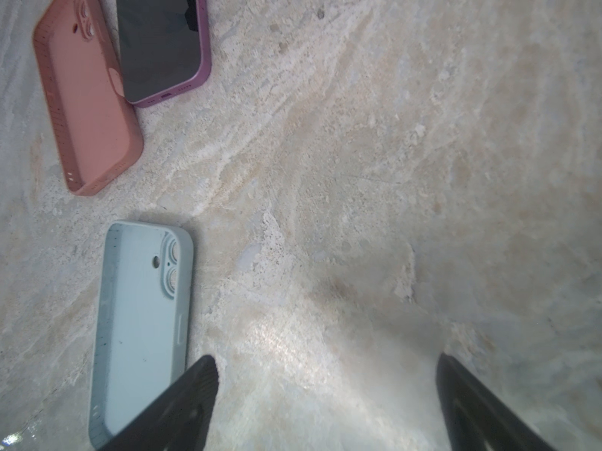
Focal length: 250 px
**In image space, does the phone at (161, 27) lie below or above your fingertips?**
above

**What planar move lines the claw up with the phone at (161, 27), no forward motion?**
left: 10.7 cm, then up: 12.3 cm

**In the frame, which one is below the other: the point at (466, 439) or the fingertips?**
the point at (466, 439)

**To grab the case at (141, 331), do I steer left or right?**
left

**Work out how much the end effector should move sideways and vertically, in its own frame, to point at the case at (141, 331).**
left: 12.6 cm, then down: 5.2 cm

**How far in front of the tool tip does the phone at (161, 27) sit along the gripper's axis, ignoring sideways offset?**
14.6 cm

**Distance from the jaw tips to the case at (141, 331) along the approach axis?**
6.5 cm

